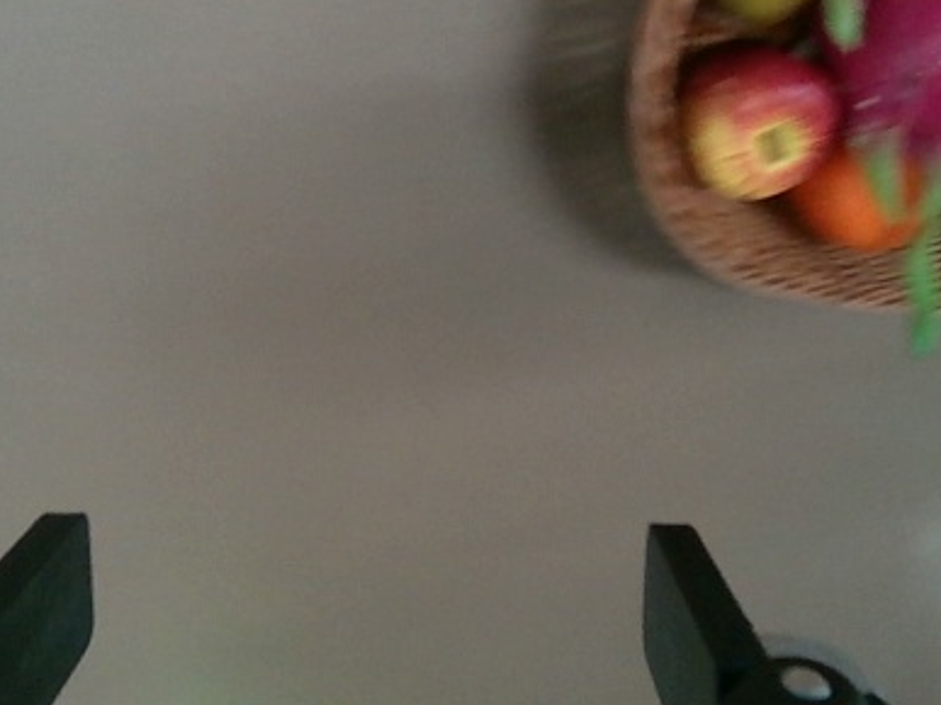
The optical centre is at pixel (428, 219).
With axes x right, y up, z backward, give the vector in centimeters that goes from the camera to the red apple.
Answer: [14.9, 4.9, -42.7]
